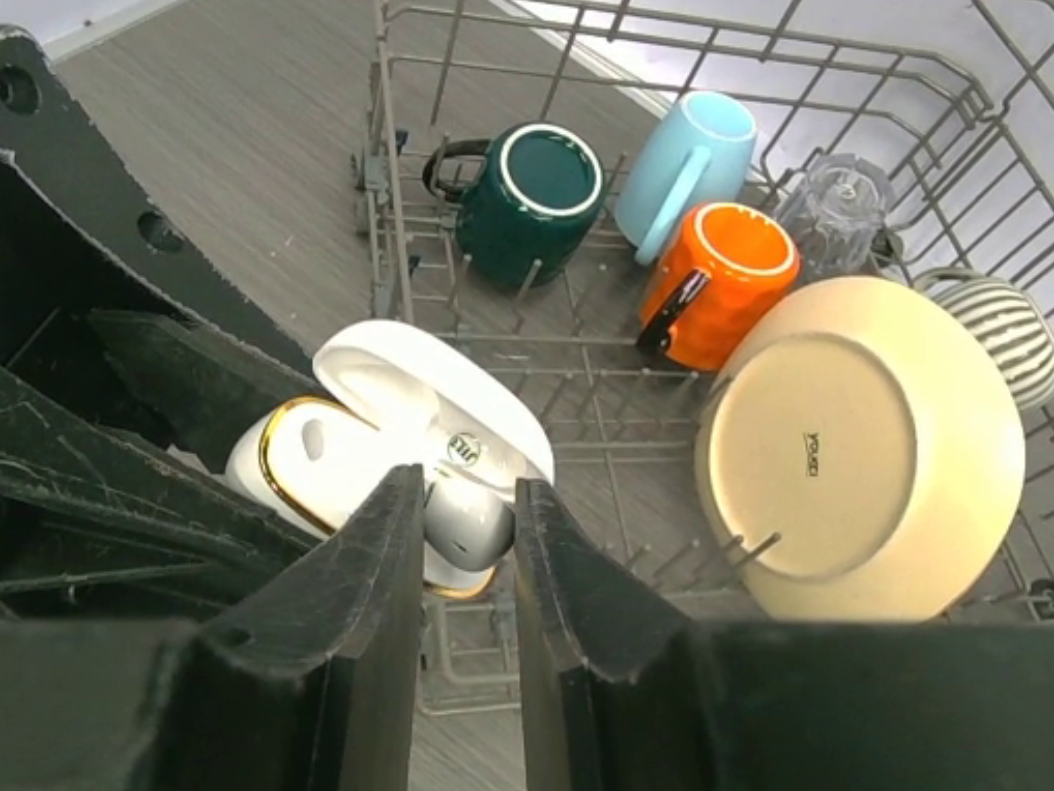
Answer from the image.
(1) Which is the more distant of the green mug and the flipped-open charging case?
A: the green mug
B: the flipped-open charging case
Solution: A: the green mug
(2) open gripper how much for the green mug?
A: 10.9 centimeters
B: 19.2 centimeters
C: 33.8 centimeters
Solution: A: 10.9 centimeters
